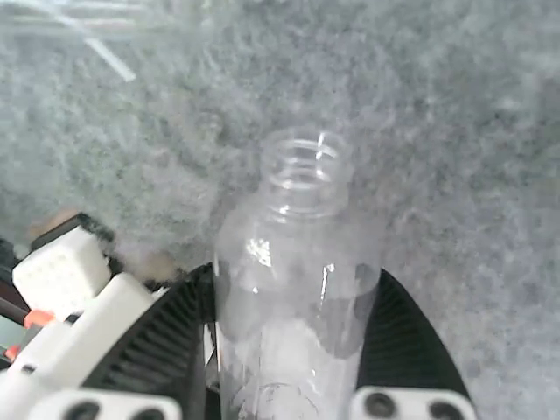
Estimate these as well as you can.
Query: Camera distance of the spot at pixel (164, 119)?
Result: It's about 14.4 centimeters away.
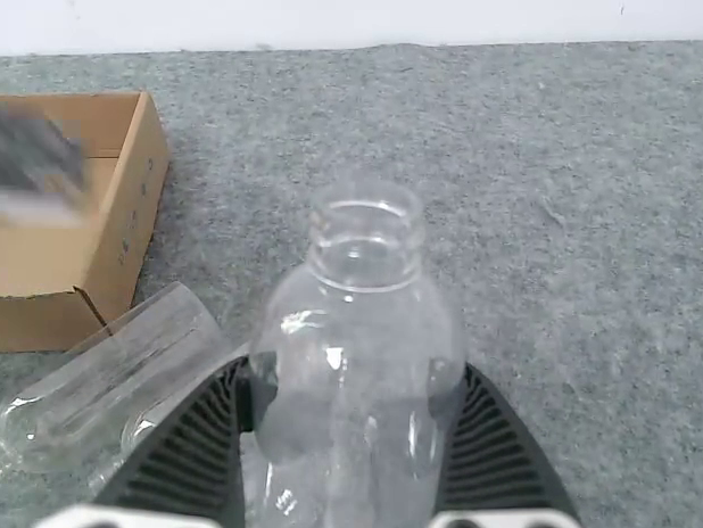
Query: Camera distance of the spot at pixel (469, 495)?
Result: It's about 8.5 centimeters away.
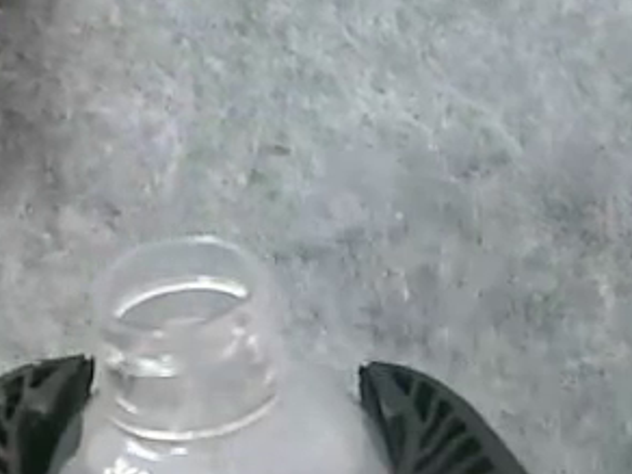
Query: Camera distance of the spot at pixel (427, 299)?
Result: It's about 23.7 centimeters away.
